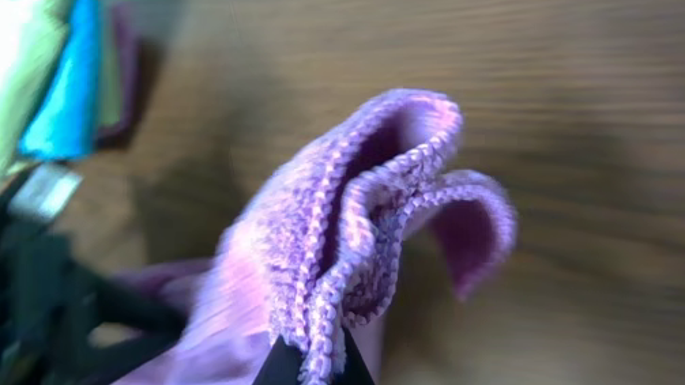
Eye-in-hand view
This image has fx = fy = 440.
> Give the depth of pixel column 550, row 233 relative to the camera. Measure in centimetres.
About 21.5 cm.
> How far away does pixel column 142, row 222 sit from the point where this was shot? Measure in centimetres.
The depth is 31.6 cm.
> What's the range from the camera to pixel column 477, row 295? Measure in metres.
Pixel column 477, row 295 sits about 0.216 m away.
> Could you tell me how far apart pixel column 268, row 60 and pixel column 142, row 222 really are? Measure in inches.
Just about 6.0 in.
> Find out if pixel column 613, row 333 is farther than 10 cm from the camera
Yes
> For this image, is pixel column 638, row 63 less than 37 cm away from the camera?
Yes
